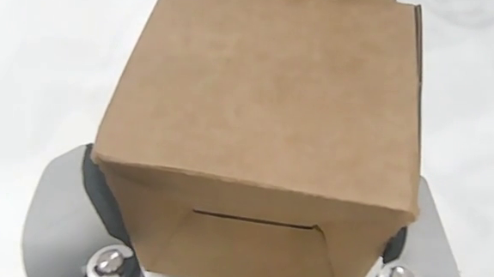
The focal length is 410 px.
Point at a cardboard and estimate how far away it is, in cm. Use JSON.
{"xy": [259, 142], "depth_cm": 9.5}
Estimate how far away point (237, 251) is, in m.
0.122
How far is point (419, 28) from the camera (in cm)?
12.0
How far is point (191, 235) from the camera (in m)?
0.118
